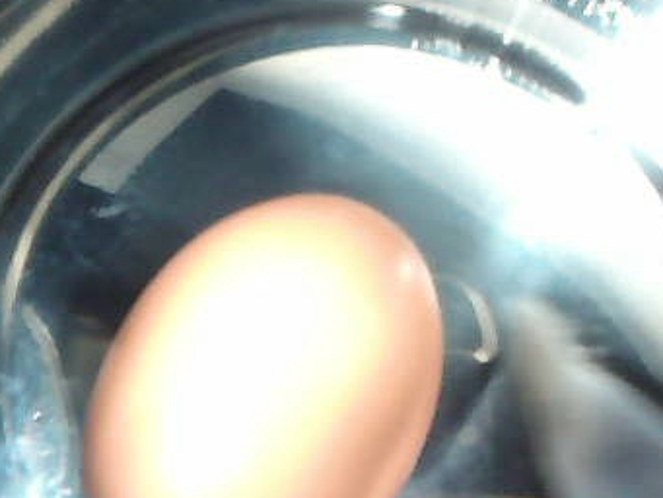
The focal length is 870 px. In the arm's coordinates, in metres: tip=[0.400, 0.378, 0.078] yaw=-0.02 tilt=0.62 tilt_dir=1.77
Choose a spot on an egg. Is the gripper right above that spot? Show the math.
Egg: at (269, 395)
Where the gripper would land: (253, 339)
Gap right in the picture ~ 0.006 m
Gap up in the picture ~ -0.007 m
Picture right, in the arm's axes = (cos(yaw), sin(yaw)) = (cos(-0.02), sin(-0.02)) = (1.000, -0.020)
Picture up, in the arm's axes = (-sin(yaw), cos(yaw)) = (0.020, 1.000)
Move = gap right * picture right + gap up * picture up = 0.006 * (1.000, -0.020) + (-0.007) * (0.020, 1.000) = (0.006, -0.007) m
New position = tip + move = (0.400, 0.378) + (0.006, -0.007) = (0.406, 0.371) m
Length of the move = sqrt(0.006**2 + (-0.007)**2) = 0.009 m
Lined up (within 0.02 m)? 0.009 < 0.02, so yes
